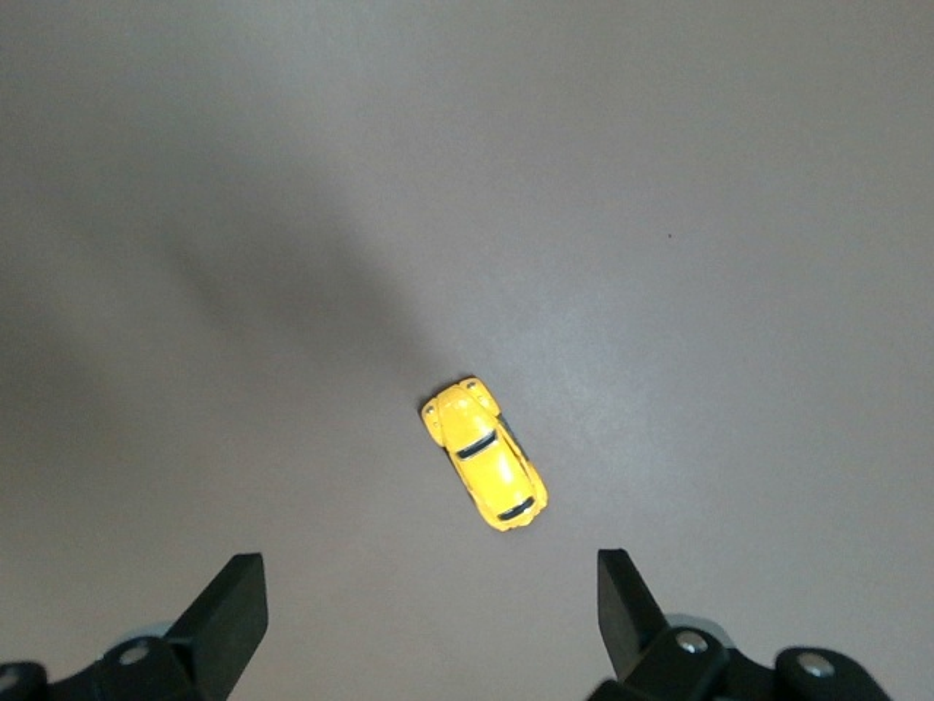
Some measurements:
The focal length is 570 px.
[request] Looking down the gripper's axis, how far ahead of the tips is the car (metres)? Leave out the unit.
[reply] 0.188
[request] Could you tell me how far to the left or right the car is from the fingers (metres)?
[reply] right 0.009
